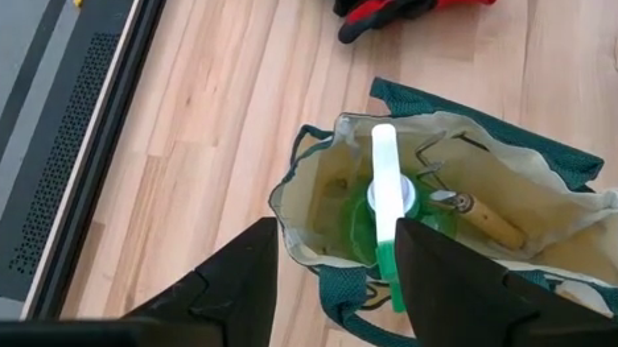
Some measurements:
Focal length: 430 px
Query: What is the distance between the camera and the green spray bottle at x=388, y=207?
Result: 20.4 cm.
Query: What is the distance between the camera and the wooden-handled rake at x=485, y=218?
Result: 25.6 cm.
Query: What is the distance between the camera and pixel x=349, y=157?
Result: 26.2 cm.
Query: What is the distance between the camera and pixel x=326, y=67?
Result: 43.0 cm.
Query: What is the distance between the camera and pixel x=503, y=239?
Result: 25.6 cm.
